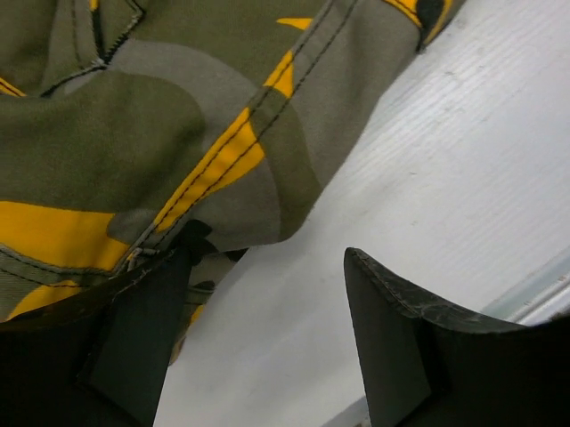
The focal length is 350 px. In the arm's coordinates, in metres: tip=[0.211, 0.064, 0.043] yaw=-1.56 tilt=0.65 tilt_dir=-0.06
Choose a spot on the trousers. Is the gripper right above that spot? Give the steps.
Trousers: at (134, 134)
Going straight down, the gripper lands at: (265, 233)
Gap right in the image ≈ -0.045 m
Gap up in the image ≈ 0.051 m
Image right, in the arm's axes = (cos(yaw), sin(yaw)) = (cos(-1.56), sin(-1.56)) = (0.011, -1.000)
Image up, in the arm's axes = (-sin(yaw), cos(yaw)) = (1.000, 0.011)
Move = gap right × image right + gap up × image up = -0.045 × (0.011, -1.000) + 0.051 × (1.000, 0.011) = (0.051, 0.046) m
Target = tip + move = (0.211, 0.064) + (0.051, 0.046) = (0.262, 0.110) m
Distance to move = √(0.051² + 0.046²) = 0.069 m
Lined up (within 0.02 m)? 0.069 ≥ 0.02, so no
